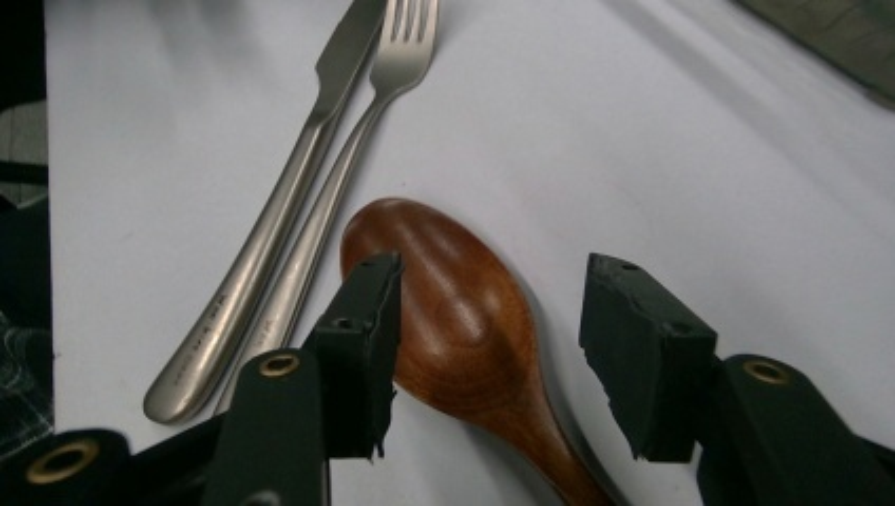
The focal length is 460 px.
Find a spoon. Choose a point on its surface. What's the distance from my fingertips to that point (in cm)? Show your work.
Where the fingertips would meet: at (482, 288), depth ≈ 11.2 cm
Spoon: at (465, 325), depth ≈ 9.8 cm
Ahead = object depth − fingertip depth = 9.8 − 11.2 = -1.4 cm
Right of the fingertips ≈ -0.5 cm
Down from the fingertips ≈ 0.7 cm
Straight-line distance = √(ahead² + right² + down²) = √((-1.4)² + (-0.5)² + 0.7²) = 1.6 cm
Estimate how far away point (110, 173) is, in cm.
19.0
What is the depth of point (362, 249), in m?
0.123
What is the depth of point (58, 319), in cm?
16.2
